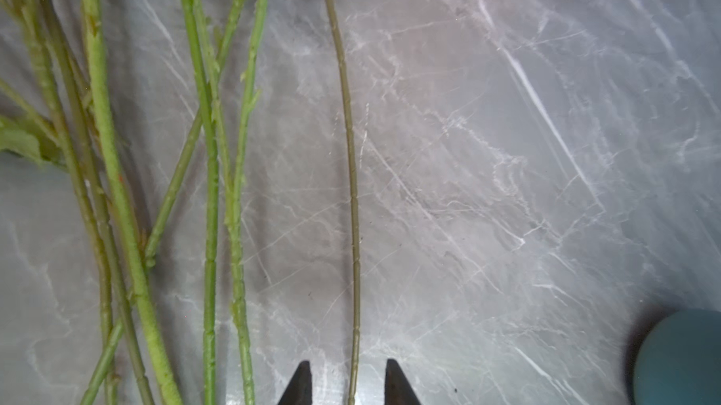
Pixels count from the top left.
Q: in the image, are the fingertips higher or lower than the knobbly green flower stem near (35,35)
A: lower
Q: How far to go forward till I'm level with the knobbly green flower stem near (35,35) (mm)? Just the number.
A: 93
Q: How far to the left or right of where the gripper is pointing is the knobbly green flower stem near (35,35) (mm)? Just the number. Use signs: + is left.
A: +150
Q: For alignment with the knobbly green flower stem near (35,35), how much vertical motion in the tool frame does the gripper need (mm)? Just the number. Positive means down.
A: -106
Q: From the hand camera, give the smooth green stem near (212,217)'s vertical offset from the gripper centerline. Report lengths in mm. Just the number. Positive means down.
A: -24
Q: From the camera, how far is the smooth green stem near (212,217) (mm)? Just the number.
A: 147
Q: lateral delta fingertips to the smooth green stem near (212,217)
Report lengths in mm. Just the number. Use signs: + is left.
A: +74
